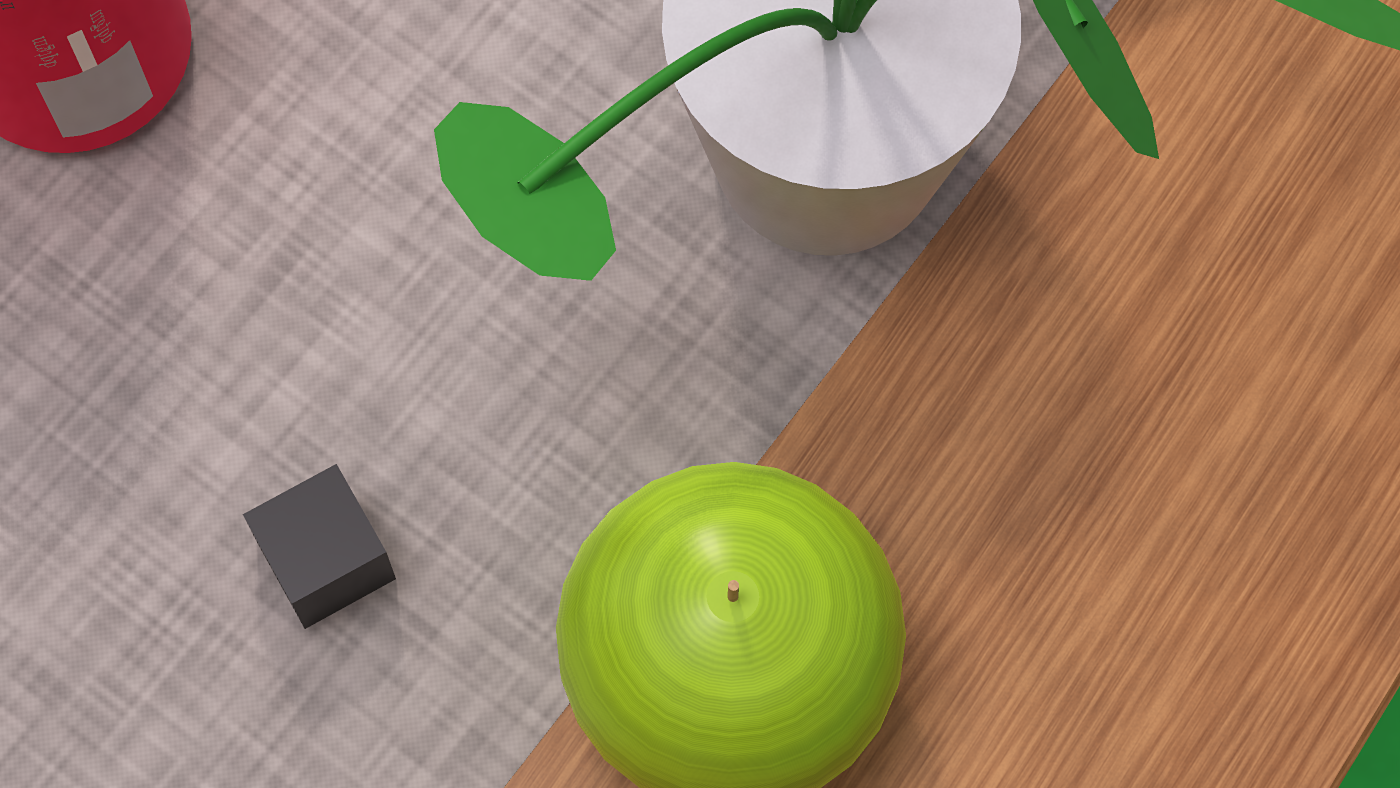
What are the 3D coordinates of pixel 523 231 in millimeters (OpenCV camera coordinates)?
(-38, -35, 640)

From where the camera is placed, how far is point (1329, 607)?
0.764 meters

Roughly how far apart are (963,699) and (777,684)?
8.9 cm

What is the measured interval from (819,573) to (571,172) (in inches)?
4.40

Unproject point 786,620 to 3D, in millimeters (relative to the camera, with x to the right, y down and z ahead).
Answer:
(20, 52, 684)

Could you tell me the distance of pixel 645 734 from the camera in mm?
691

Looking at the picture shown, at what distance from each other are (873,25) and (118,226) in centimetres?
21.2

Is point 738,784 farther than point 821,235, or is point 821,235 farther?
point 821,235

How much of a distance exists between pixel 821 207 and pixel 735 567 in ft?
0.330

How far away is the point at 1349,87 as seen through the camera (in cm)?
80.9

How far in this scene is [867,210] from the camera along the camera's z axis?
741mm

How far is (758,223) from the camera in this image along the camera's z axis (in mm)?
782

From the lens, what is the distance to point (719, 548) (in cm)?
68.9

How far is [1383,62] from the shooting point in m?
0.812

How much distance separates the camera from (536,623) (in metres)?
0.762

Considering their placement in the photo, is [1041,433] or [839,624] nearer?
[839,624]

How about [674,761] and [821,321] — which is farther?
[821,321]
